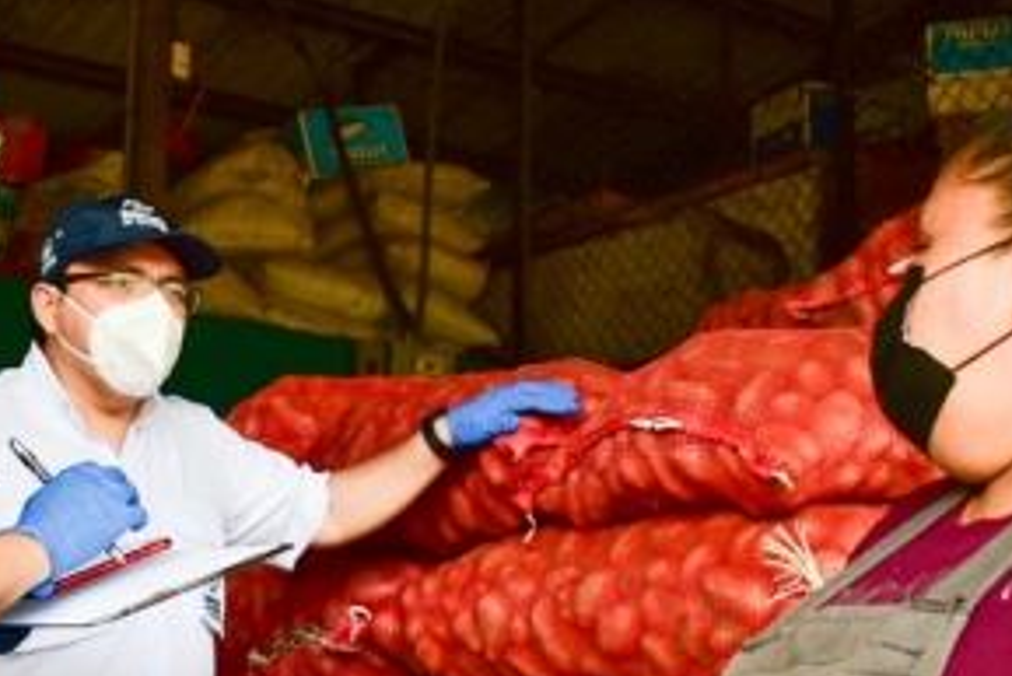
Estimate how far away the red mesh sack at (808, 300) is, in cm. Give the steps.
Edge pixels: (697, 329), (918, 219)
Actual span ≈ 37.1 cm
Apparent span = √((918 - 697)² + (329 - 219)²) = 247 px
Focal length ≈ 1740 px
Depth = focal length × actual span / apparent span = 1740 × 37.1 / 247 = 261.4 cm
